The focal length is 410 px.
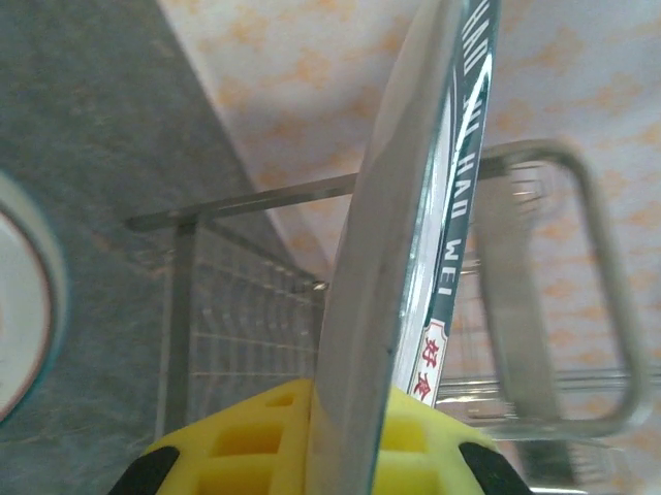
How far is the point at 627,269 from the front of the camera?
689 mm

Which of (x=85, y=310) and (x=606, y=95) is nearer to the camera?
(x=85, y=310)

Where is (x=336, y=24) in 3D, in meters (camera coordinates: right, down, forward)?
(0.014, -0.284, 0.511)

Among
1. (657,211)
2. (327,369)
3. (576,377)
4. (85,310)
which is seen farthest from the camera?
(576,377)

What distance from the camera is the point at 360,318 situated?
0.065 metres

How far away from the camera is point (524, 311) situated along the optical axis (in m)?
0.281

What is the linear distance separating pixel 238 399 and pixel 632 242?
25.85 inches

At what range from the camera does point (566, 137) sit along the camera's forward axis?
0.561m

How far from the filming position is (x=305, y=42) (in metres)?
0.531

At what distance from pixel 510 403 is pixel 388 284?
0.252 metres

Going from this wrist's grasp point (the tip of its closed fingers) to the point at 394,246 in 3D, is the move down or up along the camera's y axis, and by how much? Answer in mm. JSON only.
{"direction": "up", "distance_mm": 35}

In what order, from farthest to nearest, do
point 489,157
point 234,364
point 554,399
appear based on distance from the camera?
point 234,364, point 489,157, point 554,399

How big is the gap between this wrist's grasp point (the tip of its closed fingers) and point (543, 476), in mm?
236

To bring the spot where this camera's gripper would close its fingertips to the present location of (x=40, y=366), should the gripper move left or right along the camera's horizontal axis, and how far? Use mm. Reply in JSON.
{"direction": "left", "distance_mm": 203}

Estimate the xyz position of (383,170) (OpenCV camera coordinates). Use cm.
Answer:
(1.0, -1.4, 7.3)

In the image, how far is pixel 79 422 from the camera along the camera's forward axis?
0.331 m

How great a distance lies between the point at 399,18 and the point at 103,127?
0.364 m

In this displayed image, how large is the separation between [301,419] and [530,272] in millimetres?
263

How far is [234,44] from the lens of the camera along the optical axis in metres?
0.545

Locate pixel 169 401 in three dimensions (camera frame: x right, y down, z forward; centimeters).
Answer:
(-14.3, 14.1, 37.1)

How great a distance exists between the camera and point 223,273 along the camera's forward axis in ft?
1.639

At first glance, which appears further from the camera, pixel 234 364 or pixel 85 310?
pixel 234 364

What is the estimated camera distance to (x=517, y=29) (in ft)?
1.590

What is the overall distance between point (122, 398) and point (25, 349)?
0.116 metres

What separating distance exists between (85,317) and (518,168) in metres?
0.378

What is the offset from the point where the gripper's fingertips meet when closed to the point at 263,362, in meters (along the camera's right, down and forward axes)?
(-0.087, 0.125, 0.474)

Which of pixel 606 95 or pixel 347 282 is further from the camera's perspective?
pixel 606 95
